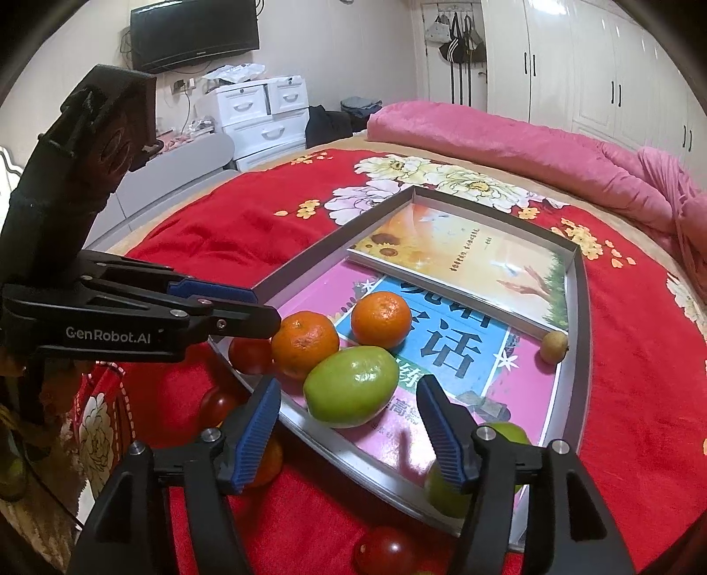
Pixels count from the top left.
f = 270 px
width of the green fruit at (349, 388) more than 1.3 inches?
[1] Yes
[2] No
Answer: [1]
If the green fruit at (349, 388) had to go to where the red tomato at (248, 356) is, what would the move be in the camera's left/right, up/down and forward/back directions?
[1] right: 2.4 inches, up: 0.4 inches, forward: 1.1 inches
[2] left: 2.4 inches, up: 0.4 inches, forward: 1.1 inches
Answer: [2]
